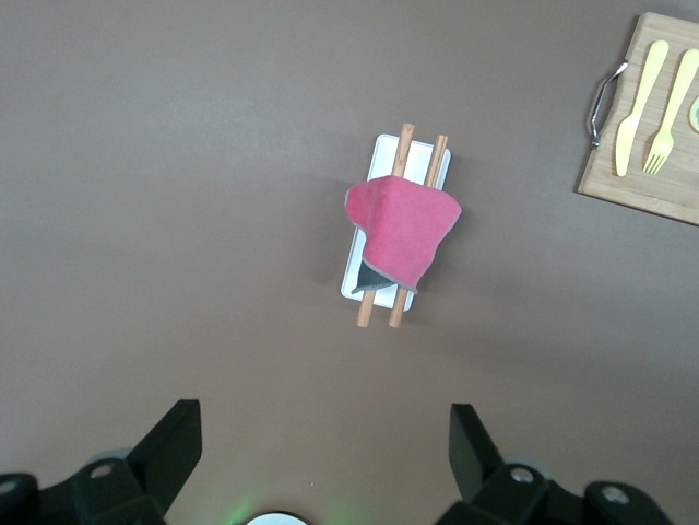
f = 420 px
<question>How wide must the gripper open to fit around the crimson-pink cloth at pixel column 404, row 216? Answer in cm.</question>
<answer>approximately 10.8 centimetres</answer>
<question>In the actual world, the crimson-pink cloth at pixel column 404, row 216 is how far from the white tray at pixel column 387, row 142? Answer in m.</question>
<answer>approximately 0.153 metres</answer>
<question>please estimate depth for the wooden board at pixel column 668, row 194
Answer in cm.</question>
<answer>approximately 57.7 centimetres</answer>
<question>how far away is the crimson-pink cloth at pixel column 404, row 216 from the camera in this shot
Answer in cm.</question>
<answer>approximately 49.0 centimetres</answer>
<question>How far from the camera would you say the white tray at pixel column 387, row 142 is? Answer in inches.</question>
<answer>approximately 23.3 inches</answer>
